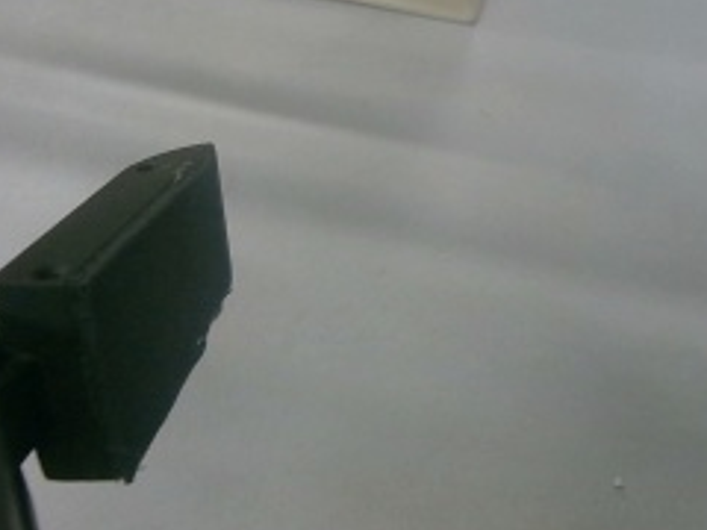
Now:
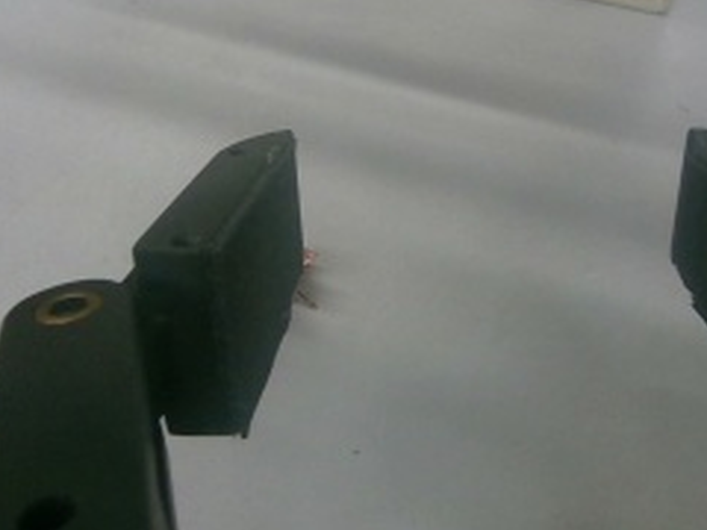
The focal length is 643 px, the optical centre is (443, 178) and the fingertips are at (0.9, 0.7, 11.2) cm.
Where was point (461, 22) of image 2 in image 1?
[278, 39]
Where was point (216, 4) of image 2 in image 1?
[36, 30]
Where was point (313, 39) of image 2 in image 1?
[132, 62]
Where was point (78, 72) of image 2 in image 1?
out of view
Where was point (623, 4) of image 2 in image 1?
[434, 16]
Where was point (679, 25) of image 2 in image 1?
[486, 34]
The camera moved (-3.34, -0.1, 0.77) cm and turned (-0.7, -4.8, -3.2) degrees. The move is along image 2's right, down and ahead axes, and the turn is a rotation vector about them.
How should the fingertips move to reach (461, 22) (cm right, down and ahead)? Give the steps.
Same point in image 1: (278, 39)
Lens distortion: small
With the camera's turn undone = (278, 39) rotated by (0.7, 4.8, 3.2) degrees = (342, 26)
Disparity in x = 342 - 461 = -119 px
Pixels from centre = 342 - 443 = -101 px
Depth = (focal length · move right - pixels from centre · move ahead) / disparity = (643 · (-3.34) - (-101) · 0.77) / (-119) = (-2147.62 - (-77.77)) / (-119) = -2069.85 / (-119) = 17.4 cm
Right of the camera = (x - centre x) · depth / focal length = (461 - 443) · 17.4 / 643 = 0.5 cm
Down from the camera = (y - centre y) · depth / focal length = (22 - 178) · 17.4 / 643 = -4.2 cm
Offset = (right, down, depth) - fingertips = (0.5, -4.2, 17.4) - (0.9, 0.7, 11.2) = (-0.4, -4.9, 6.2) cm
Is that point where the fingertips would close? no
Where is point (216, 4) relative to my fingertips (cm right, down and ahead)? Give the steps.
Same point in image 1: (36, 30)
Lens distortion: small
With the camera's turn undone = (36, 30) rotated by (0.7, 4.8, 3.2) degrees = (115, 9)
Disparity in x = 115 - 216 = -101 px
Pixels from centre = 115 - 443 = -328 px
Depth = (focal length · move right - pixels from centre · move ahead) / disparity = (643 · (-3.34) - (-328) · 0.77) / (-101) = (-2147.62 - (-252.56)) / (-101) = -1895.06 / (-101) = 18.8 cm
Right of the camera = (x - centre x) · depth / focal length = (216 - 443) · 18.8 / 643 = -6.6 cm
Down from the camera = (y - centre y) · depth / focal length = (4 - 178) · 18.8 / 643 = -5.1 cm
Offset = (right, down, depth) - fingertips = (-6.6, -5.1, 18.8) - (0.9, 0.7, 11.2) = (-7.5, -5.8, 7.6) cm
Is that point where the fingertips would close? no
